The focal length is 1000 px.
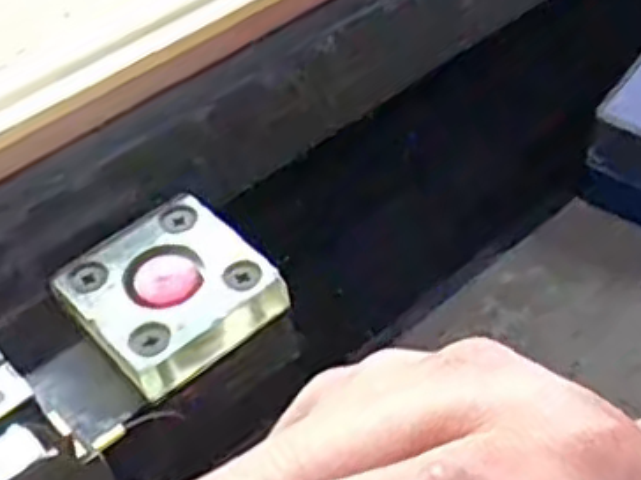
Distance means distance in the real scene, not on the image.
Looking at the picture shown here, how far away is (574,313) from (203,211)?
200 mm

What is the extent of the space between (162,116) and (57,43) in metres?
0.031

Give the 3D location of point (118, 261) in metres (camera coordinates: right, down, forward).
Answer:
(-0.048, 0.005, 0.246)

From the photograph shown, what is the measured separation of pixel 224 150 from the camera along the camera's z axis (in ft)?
0.883

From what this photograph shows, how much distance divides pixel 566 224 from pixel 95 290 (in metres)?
0.238

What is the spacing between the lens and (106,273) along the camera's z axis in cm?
24.4

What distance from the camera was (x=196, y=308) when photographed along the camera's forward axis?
9.19 inches

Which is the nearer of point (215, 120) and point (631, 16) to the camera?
point (215, 120)

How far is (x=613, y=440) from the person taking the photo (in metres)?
0.139

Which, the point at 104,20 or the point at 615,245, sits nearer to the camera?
the point at 104,20

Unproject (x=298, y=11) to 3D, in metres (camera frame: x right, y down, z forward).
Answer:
(-0.006, -0.062, 0.272)

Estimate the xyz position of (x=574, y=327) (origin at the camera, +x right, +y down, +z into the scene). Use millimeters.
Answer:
(103, 36, 395)

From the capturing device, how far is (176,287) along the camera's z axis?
0.239m

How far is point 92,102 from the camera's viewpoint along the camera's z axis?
246 millimetres

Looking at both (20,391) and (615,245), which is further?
(615,245)

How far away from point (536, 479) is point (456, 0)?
19.9 cm

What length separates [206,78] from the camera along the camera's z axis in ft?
0.856

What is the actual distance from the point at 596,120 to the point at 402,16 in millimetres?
153

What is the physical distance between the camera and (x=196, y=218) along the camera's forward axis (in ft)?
0.829

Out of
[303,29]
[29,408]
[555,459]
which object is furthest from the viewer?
[303,29]

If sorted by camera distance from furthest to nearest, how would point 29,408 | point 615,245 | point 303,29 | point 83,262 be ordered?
point 615,245, point 303,29, point 83,262, point 29,408

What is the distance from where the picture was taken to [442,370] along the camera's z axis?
154 mm

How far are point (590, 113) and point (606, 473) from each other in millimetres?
299
